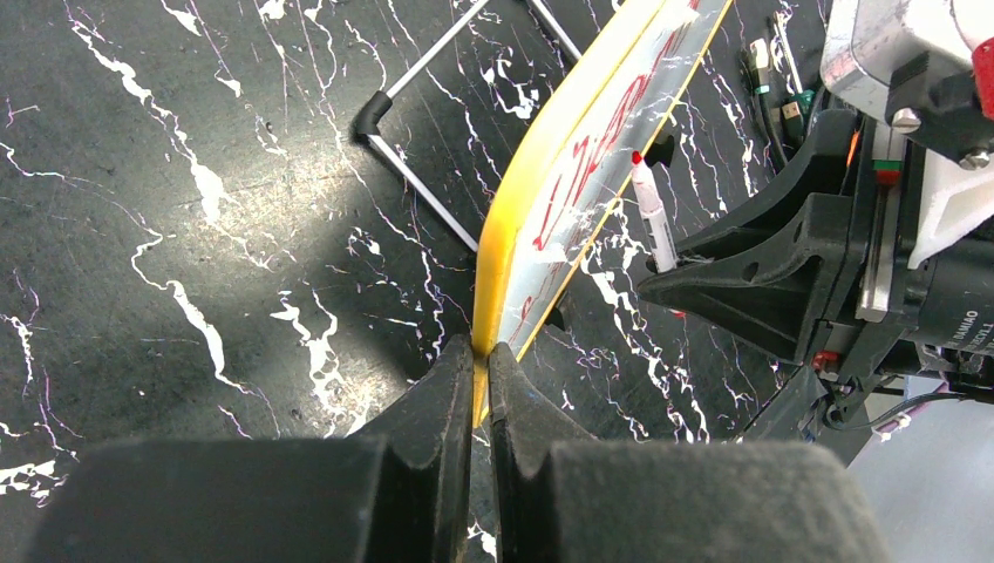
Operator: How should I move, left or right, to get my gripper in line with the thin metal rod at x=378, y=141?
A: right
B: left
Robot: B
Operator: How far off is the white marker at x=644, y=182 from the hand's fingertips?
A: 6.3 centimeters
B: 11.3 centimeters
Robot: B
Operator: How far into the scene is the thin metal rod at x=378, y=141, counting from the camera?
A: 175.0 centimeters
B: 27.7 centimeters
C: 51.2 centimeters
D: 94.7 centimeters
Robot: B
